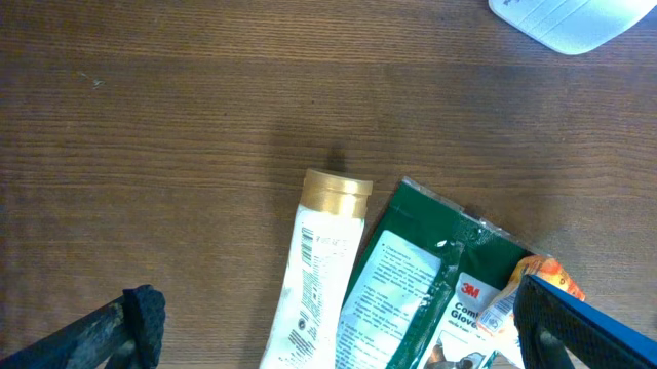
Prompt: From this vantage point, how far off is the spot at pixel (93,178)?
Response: About 26.5 centimeters

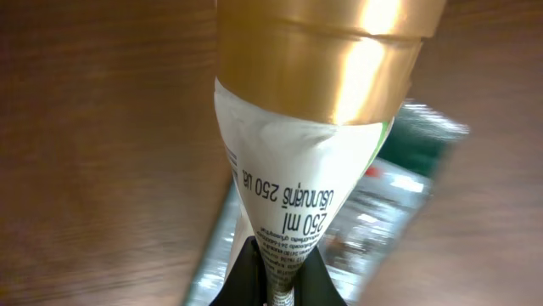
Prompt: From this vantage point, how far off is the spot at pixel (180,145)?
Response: About 20.0 centimeters

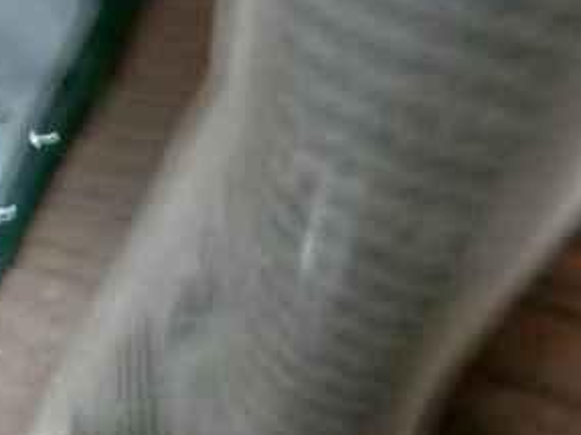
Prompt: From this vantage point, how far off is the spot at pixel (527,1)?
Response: About 7.5 centimeters

